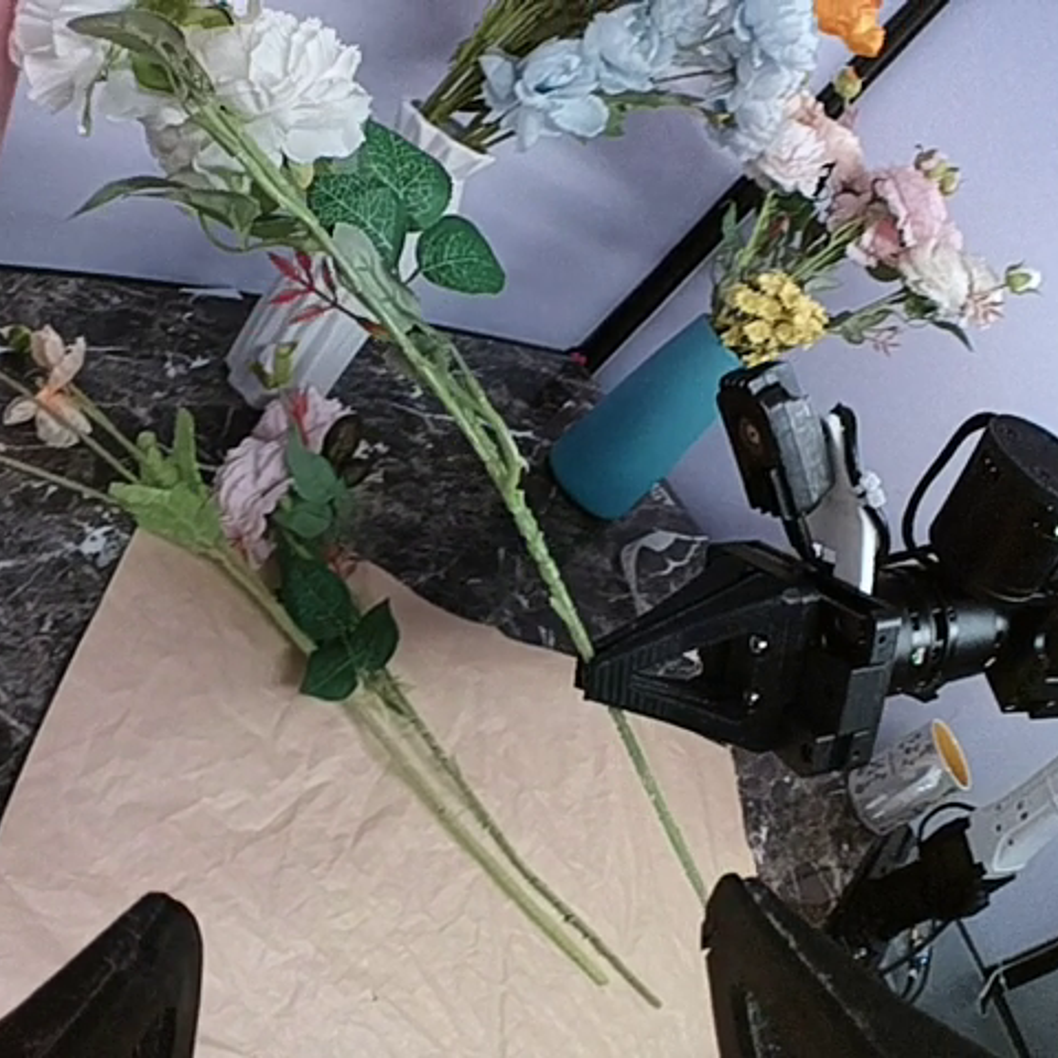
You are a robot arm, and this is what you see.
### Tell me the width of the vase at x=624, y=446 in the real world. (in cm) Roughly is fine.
9

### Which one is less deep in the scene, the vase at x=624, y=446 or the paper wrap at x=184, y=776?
paper wrap

